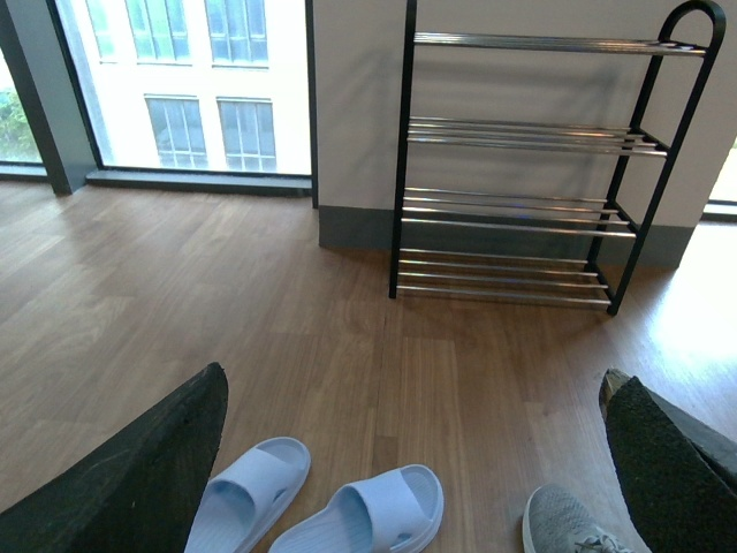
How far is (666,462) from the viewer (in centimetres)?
7.7

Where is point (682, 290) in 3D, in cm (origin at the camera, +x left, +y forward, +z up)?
(-71.8, 104.3, -1.8)

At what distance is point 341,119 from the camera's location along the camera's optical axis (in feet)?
3.408

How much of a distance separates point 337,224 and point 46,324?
67.1 centimetres

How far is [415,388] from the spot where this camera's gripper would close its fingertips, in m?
0.695

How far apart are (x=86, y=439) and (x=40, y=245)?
0.753m

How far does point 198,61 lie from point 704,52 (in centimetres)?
154.3

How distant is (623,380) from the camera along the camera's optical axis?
0.092m

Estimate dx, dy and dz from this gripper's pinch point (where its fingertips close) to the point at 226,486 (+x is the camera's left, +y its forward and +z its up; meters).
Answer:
(0.193, 0.489, -0.242)

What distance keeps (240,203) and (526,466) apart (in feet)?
3.768

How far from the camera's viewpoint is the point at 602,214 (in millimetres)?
1109

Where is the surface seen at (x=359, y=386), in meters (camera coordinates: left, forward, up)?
(0.015, 0.778, -0.175)

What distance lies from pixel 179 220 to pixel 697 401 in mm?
1303

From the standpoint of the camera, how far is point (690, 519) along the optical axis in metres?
0.072

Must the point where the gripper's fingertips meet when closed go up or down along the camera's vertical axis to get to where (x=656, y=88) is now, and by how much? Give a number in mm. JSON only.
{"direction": "up", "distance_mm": 426}

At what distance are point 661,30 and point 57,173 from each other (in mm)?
1723

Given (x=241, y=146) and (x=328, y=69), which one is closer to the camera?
(x=328, y=69)

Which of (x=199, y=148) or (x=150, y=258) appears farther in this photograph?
(x=199, y=148)

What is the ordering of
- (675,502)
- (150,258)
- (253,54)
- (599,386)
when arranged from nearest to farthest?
(675,502), (599,386), (150,258), (253,54)

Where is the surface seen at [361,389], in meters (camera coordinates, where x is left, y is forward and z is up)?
(0.013, 0.771, -0.179)

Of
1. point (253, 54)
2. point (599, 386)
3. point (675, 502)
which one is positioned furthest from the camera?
point (253, 54)

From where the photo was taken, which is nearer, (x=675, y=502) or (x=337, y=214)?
(x=675, y=502)

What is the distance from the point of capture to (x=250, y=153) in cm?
180.3

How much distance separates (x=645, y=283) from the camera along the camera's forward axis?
1.064 m

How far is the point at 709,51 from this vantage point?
66.9 centimetres

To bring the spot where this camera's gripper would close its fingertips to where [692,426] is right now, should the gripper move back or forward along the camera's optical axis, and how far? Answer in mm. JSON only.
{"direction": "back", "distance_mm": 24}

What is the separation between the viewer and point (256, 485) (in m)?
0.569
